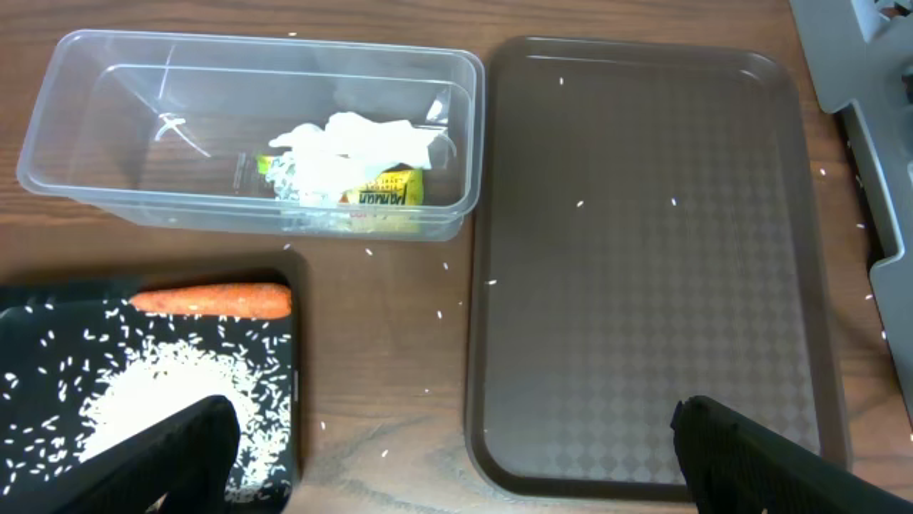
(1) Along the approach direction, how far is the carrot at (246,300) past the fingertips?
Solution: About 23.9 cm.
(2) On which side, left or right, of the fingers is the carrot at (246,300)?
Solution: That's left.
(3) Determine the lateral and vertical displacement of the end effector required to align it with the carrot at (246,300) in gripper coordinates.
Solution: You'd move 16.7 cm to the left and 11.8 cm down.
